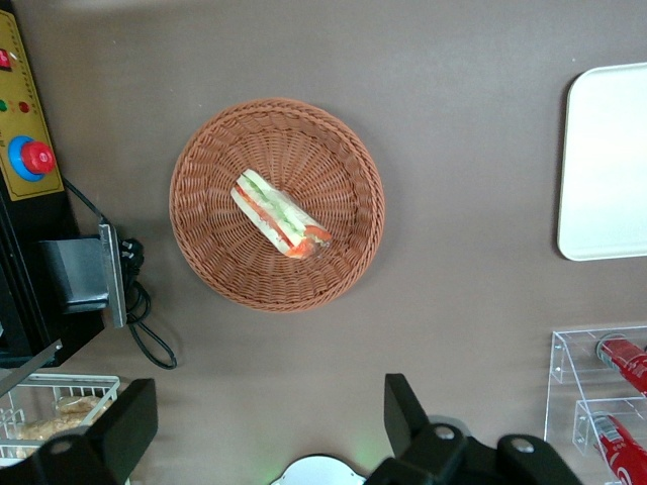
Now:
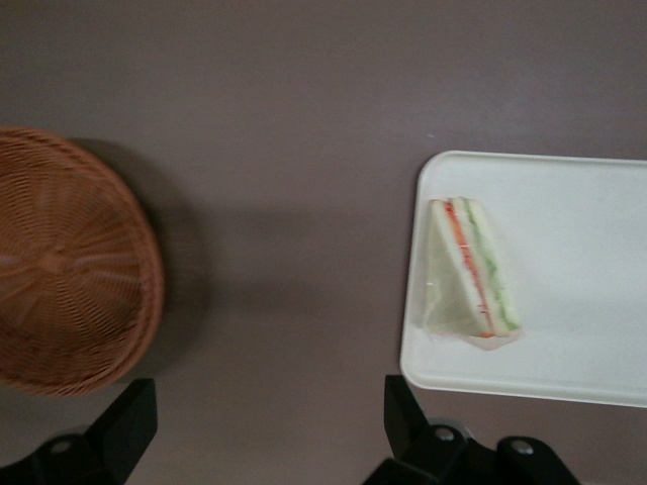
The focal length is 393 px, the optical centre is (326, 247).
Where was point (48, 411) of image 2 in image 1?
[272, 334]
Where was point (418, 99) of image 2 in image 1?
[562, 32]
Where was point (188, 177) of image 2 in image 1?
[383, 123]
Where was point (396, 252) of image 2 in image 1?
[549, 156]
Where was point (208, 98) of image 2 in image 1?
[396, 57]
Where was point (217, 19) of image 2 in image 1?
out of view
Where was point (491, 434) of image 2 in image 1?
[630, 291]
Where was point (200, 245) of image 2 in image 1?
[394, 176]
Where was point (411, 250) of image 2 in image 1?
[561, 153]
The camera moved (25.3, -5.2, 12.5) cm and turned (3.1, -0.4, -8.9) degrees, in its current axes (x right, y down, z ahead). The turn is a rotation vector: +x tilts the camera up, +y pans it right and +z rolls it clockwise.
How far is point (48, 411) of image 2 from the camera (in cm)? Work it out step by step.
Same point in image 1: (272, 334)
Lens distortion: small
Corrected for the turn = (272, 334) rotated by (-3.1, 0.4, 8.9) degrees = (259, 347)
Shift in x = 259 - 48 = 211 px
Pixels from centre = 259 - 326 = -67 px
Depth = (focal length · move right - pixels from centre · move ahead) / shift = (393 · 25.3 - (-67) · 12.5) / 211 = (9942.9 - (-837.5)) / 211 = 10780.4 / 211 = 51.1 cm
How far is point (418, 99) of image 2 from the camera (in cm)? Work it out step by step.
Same point in image 1: (562, 32)
Lens distortion: small
Corrected for the turn = (562, 32) rotated by (-3.1, 0.4, 8.9) degrees = (588, 96)
Shift in x = 588 - 418 = 170 px
Pixels from centre = 588 - 326 = 262 px
Depth = (focal length · move right - pixels from centre · move ahead) / shift = (393 · 25.3 - 262 · 12.5) / 170 = (9942.9 - 3275) / 170 = 6667.9 / 170 = 39.2 cm
